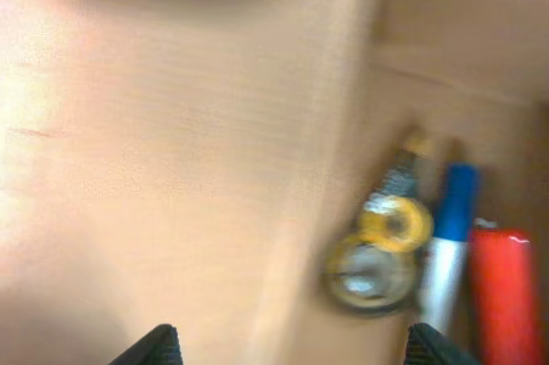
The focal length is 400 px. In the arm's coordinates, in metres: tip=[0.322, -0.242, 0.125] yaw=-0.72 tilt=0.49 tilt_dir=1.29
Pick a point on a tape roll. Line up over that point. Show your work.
Tape roll: at (396, 220)
Spot straight below the gripper: (345, 264)
Offset right in the image ≈ 0.026 m
Offset up in the image ≈ 0.024 m
Image right, in the arm's axes = (cos(yaw), sin(yaw)) = (cos(-0.72), sin(-0.72)) = (0.752, -0.659)
Image up, in the arm's axes = (-sin(yaw), cos(yaw)) = (0.659, 0.752)
Move = offset right × image right + offset up × image up = 0.026 × (0.752, -0.659) + 0.024 × (0.659, 0.752) = (0.035, 0.001) m
New position = tip + move = (0.322, -0.242) + (0.035, 0.001) = (0.357, -0.241) m
Length of the move = √(0.035² + 0.001²) = 0.035 m
Already lined up (within 0.02 m)? 0.035 ≥ 0.02, so no
